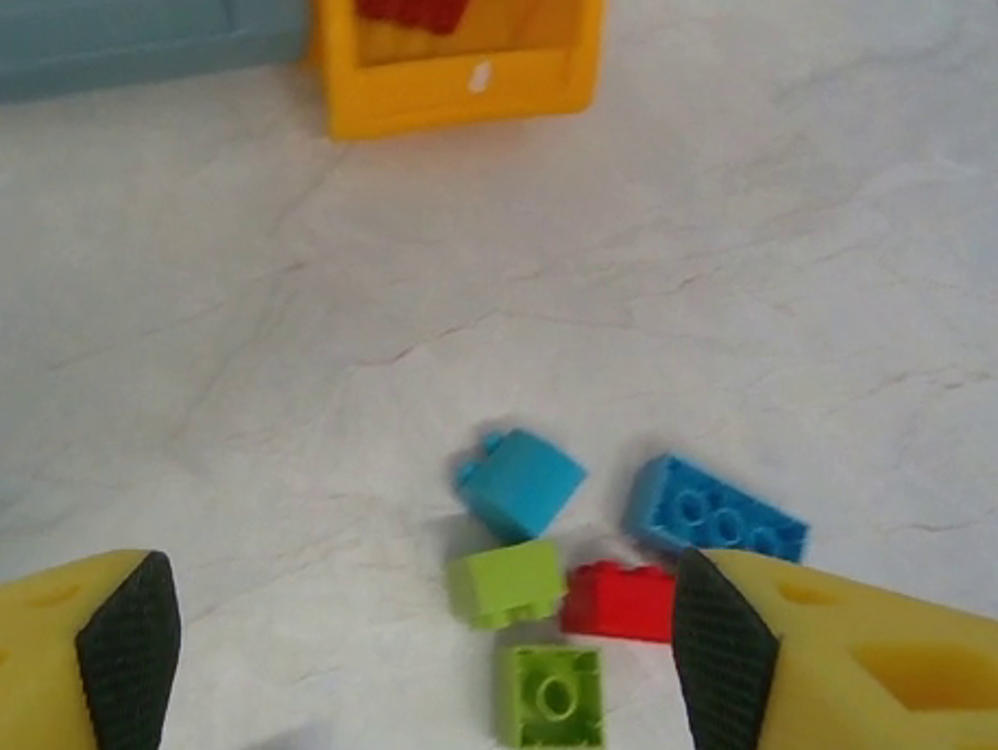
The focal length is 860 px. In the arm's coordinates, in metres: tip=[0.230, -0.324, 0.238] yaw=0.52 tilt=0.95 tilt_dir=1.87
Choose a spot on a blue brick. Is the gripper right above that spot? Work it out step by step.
Blue brick: at (521, 478)
Spot straight below the gripper: (232, 663)
Error right in the image ≈ 0.092 m
Error up in the image ≈ 0.060 m
Image right, in the arm's axes = (cos(yaw), sin(yaw)) = (cos(0.52), sin(0.52)) = (0.868, 0.497)
Image up, in the arm's axes = (-sin(yaw), cos(yaw)) = (-0.497, 0.868)
Move = error right * image right + error up * image up = 0.092 * (0.868, 0.497) + 0.060 * (-0.497, 0.868) = (0.050, 0.098) m
New position = tip + move = (0.230, -0.324) + (0.050, 0.098) = (0.280, -0.226) m
Length of the move = sqrt(0.050^2 + 0.098^2) = 0.110 m
Lined up (within 0.02 m)? 0.110 >= 0.02, so no
